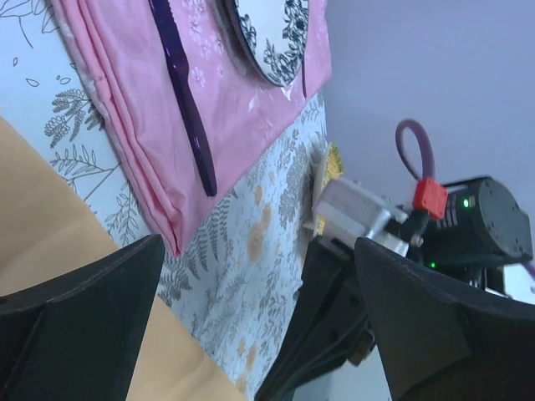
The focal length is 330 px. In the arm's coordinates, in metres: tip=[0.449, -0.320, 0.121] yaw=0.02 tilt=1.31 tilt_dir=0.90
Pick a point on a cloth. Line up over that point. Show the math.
Cloth: at (112, 38)
Spot straight below the gripper: (107, 231)
Gap right in the image ≈ -0.011 m
Gap up in the image ≈ 0.101 m
Image right, in the arm's axes = (cos(yaw), sin(yaw)) = (cos(0.02), sin(0.02)) = (1.000, 0.020)
Image up, in the arm's axes = (-sin(yaw), cos(yaw)) = (-0.020, 1.000)
Move = gap right · image right + gap up · image up = -0.011 · (1.000, 0.020) + 0.101 · (-0.020, 1.000) = (-0.013, 0.101) m
Goal = tip + move = (0.449, -0.320) + (-0.013, 0.101) = (0.436, -0.219) m
Distance to move = √((-0.013)² + 0.101²) = 0.102 m
Lined up before moving (within 0.02 m)? 0.102 ≥ 0.02, so no
